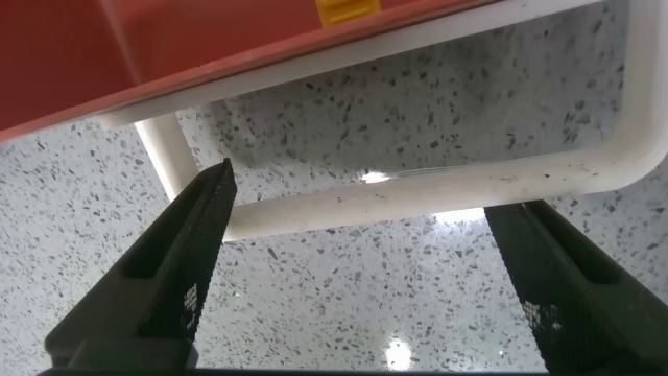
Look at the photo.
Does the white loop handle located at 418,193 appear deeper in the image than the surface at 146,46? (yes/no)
no
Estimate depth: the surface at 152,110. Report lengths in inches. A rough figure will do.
approx. 4 inches
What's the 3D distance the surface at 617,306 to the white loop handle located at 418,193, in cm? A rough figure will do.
approx. 5 centimeters
